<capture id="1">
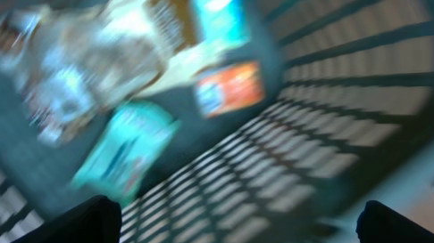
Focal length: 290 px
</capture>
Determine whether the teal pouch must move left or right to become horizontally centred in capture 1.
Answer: right
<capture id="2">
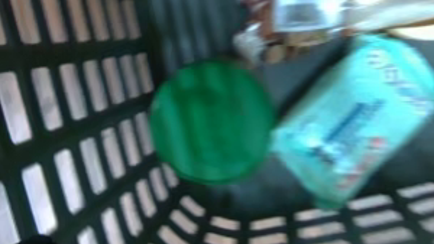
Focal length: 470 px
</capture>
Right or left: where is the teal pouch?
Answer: right
